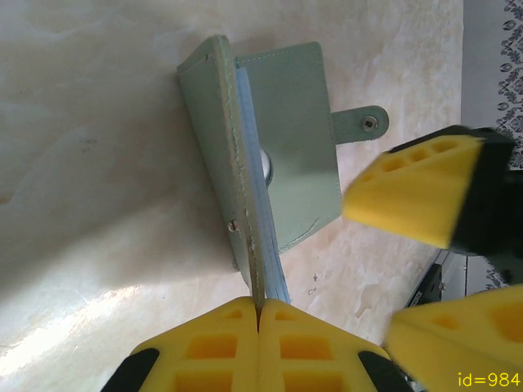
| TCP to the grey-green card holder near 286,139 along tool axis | 4 in |
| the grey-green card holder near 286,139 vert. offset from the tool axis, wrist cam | 1 in up |
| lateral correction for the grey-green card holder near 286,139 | right |
